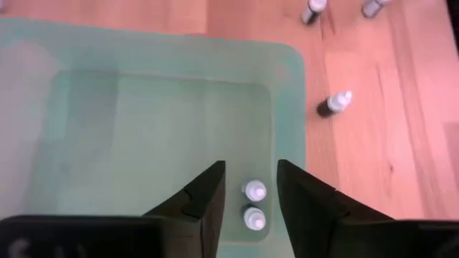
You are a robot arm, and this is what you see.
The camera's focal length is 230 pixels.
From the camera's view, which side of the gripper is the white cap at pixel (338,101) not on, left or right?
1: right 2: left
2
Which way should the white cap at pixel (338,101) slide to reach the farther side edge of the photo, left or right?
1: right 2: left
2
